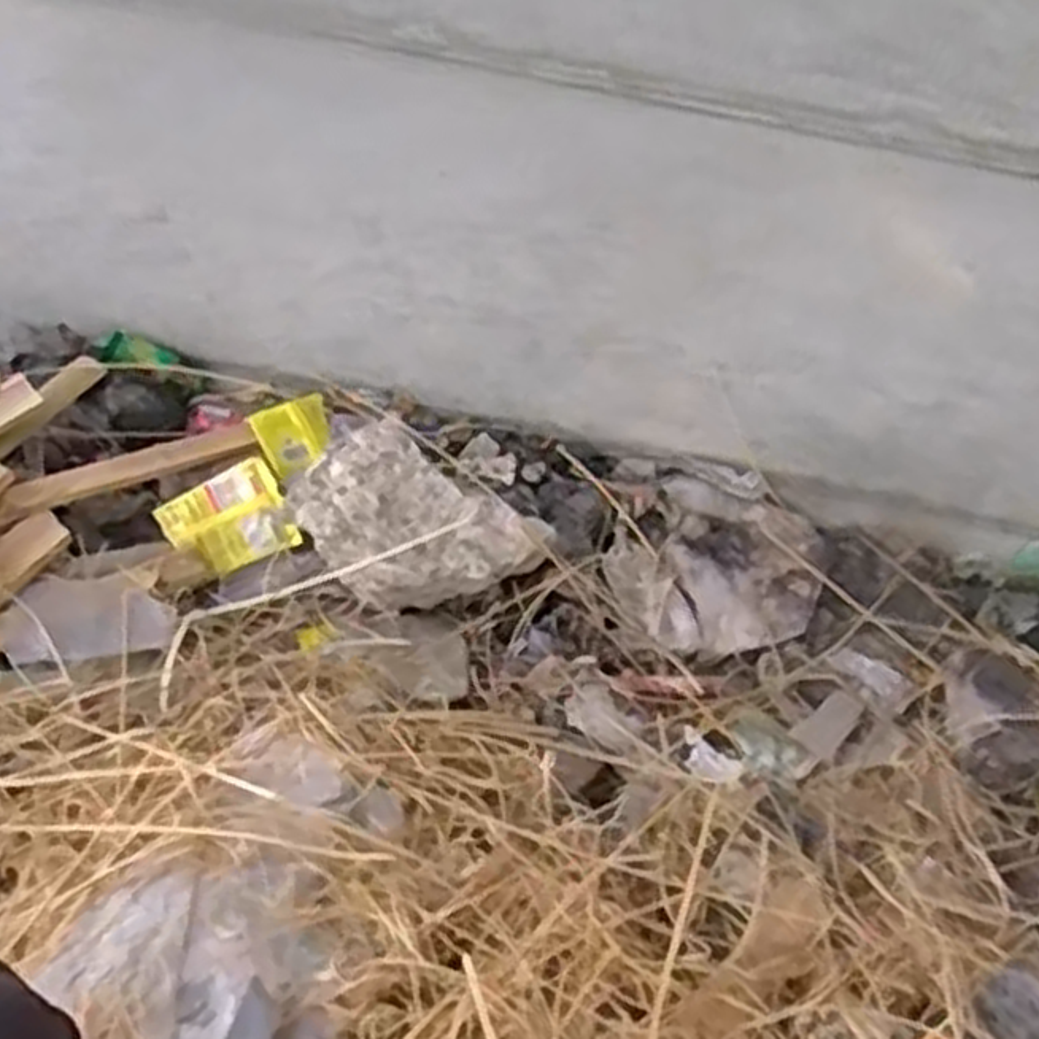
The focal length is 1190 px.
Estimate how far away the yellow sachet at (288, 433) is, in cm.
127.2
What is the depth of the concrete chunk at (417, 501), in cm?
116.4
